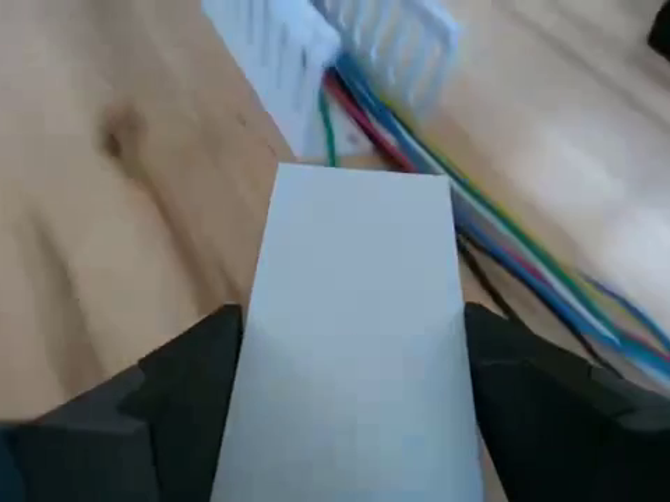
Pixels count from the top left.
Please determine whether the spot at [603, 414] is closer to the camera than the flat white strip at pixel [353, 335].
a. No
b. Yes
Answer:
b
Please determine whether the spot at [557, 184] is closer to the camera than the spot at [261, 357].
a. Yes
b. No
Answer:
b
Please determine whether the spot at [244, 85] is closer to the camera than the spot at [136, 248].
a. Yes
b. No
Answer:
b
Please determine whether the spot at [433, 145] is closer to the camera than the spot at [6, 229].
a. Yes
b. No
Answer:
b
